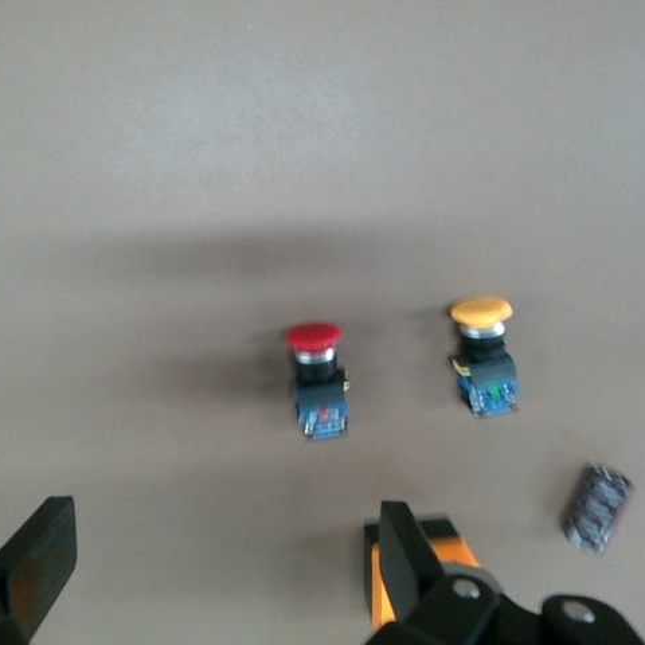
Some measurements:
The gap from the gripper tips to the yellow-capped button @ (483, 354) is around 26 centimetres.
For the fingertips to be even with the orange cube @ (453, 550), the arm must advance 21 centimetres.
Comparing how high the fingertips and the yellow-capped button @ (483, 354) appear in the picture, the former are lower.
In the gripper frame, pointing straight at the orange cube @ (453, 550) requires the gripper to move down.
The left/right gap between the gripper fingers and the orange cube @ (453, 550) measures 15 centimetres right.
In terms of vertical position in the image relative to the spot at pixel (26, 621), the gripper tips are further up.
